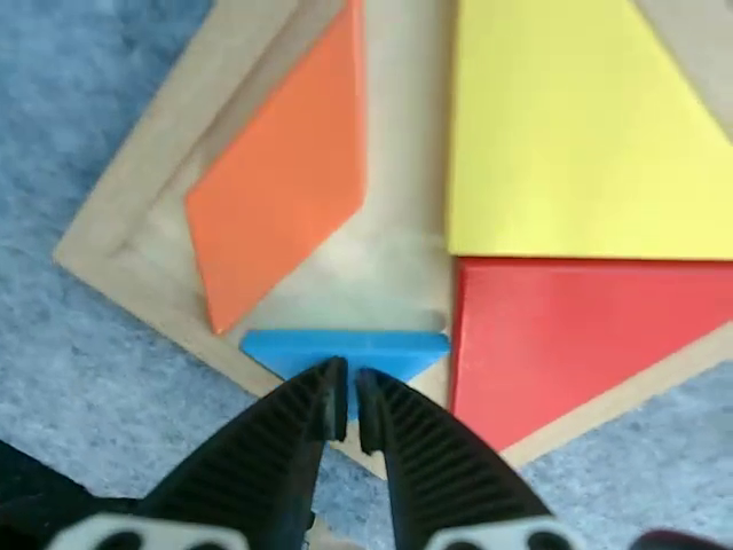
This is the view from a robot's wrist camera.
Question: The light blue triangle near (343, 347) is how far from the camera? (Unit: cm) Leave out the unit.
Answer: 13

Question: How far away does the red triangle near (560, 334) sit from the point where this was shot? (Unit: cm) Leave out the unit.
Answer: 12

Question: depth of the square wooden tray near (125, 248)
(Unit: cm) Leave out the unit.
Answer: 12

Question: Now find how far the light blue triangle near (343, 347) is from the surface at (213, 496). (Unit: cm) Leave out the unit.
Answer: 5

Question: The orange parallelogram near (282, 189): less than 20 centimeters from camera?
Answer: Yep

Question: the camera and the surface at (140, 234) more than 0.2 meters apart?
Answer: Nope

